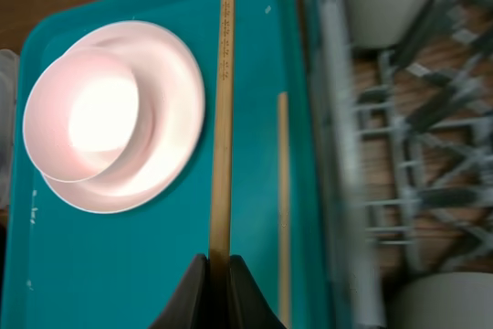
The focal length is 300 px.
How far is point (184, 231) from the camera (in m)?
0.266
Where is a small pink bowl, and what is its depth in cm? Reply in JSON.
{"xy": [82, 115], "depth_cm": 30.6}
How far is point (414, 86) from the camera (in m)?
0.227
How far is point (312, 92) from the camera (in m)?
0.236
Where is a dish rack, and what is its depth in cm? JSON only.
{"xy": [402, 137], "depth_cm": 22.4}
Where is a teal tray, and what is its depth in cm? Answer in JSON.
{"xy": [110, 265], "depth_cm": 28.2}
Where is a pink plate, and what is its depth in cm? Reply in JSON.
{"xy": [176, 109], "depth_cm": 28.1}
